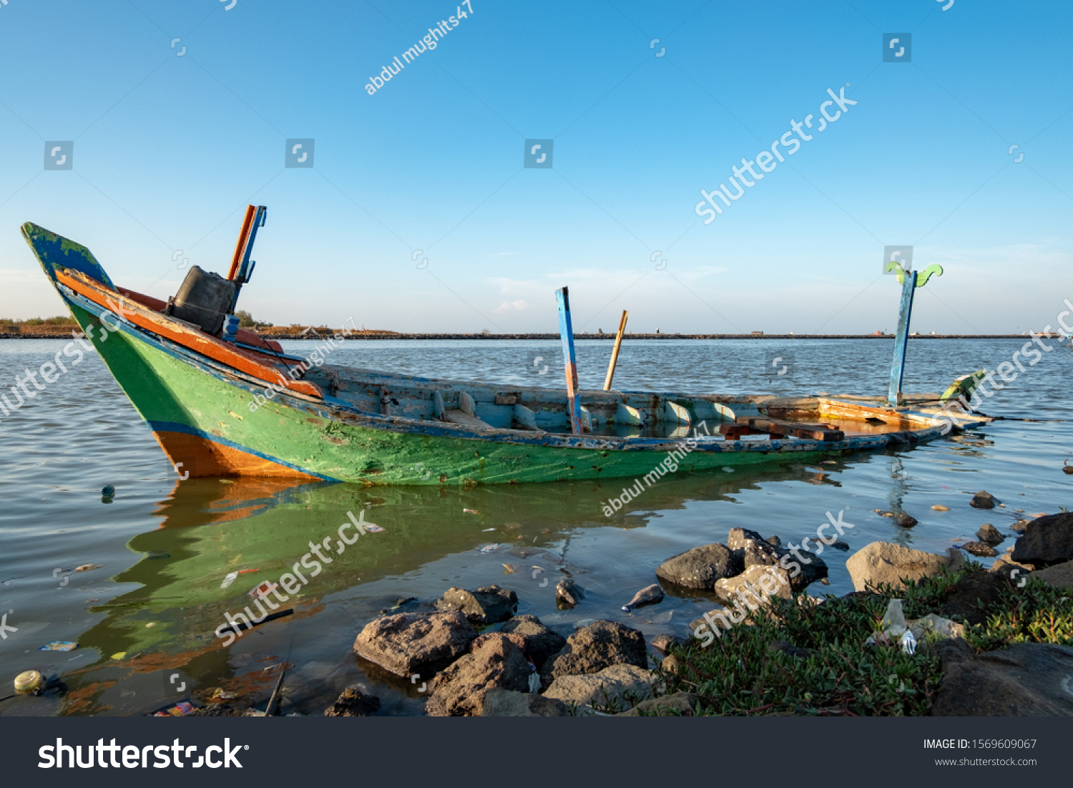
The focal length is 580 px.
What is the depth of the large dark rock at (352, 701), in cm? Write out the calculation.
Edges: (327, 708), (379, 707)
Actual size ≈ 30.8 cm
Size in the image = sqrt((379 - 327)^2 + (708 - 707)^2) = 52 px
Distance from the camera = focal length * actual size / size in the image = 580 * 30.8 / 52 = 343.5 cm
